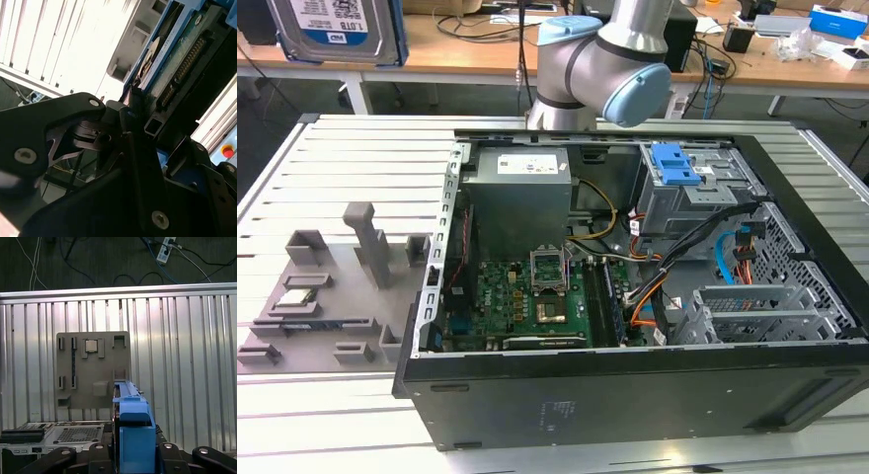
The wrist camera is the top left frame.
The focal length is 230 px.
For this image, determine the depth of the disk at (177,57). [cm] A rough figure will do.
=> 12
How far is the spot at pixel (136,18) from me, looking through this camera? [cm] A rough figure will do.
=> 50
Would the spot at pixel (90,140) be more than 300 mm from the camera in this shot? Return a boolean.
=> False
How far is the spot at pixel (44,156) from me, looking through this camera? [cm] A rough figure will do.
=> 7
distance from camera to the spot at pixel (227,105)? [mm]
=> 585
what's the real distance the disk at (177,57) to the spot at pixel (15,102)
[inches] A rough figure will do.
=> 67
